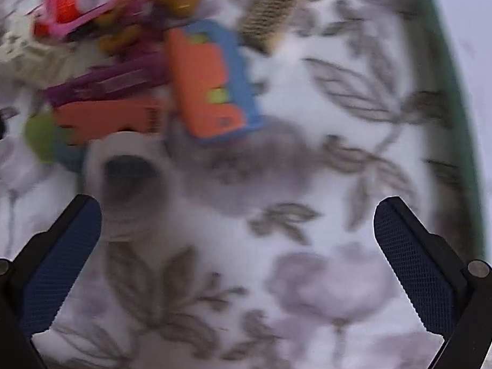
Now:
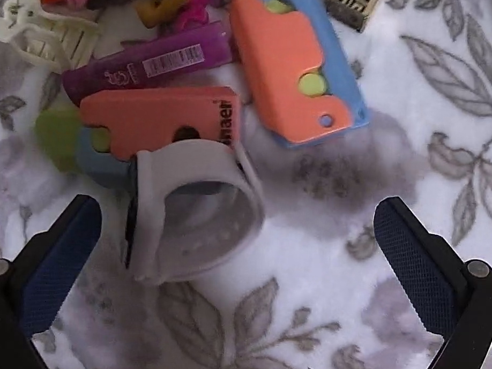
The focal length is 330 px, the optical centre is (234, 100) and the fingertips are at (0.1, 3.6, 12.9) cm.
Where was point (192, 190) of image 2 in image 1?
[126, 169]
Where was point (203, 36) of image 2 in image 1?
[146, 62]
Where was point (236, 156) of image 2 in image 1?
[156, 144]
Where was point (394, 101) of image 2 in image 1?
[292, 110]
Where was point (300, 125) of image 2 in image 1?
[206, 125]
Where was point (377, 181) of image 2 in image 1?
[274, 173]
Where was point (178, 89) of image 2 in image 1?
[124, 100]
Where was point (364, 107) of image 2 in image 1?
[260, 114]
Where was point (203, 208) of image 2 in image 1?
[140, 188]
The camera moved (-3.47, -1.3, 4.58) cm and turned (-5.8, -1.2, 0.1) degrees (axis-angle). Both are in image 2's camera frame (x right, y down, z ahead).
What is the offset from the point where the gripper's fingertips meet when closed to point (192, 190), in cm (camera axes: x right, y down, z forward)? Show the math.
Match in image 1: (126, 169)
Lens distortion: too large to triangulate
Depth by eye ≈ 12.7 cm
Right of the camera ≈ -1.7 cm
Down from the camera ≈ 3.6 cm
From the fingertips = (right, down, depth) − fingertips = (-1.7, 3.6, 12.7) − (0.1, 3.6, 12.9) = (-1.8, 0.0, -0.2) cm
Would the fingertips close on that exact spot? yes
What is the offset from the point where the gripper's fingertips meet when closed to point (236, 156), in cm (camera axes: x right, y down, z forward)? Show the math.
Match in image 1: (156, 144)
Lens distortion: small
Corrected for the turn = (156, 144) rotated by (5.8, 1.2, -0.1) degrees = (164, 110)
Shift in x = 164 − 236 = -72 px
Pixels from centre = 164 − 234 = -70 px
Depth = (focal length × move right − pixels from centre × move ahead) / shift = (330 × (-3.47) − (-70) × 4.58) / (-72) = (-1145.1 − (-320.6)) / (-72) = -824.5 / (-72) = 11.5 cm
Right of the camera = (x − centre x) × depth / focal length = (236 − 234) × 11.5 / 330 = 0.1 cm
Down from the camera = (y − centre y) × depth / focal length = (156 − 100) × 11.5 / 330 = 2.0 cm
From the fingertips = (right, down, depth) − fingertips = (0.1, 2.0, 11.5) − (0.1, 3.6, 12.9) = (0.0, -1.6, -1.4) cm
Would the fingertips close on that exact spot? no
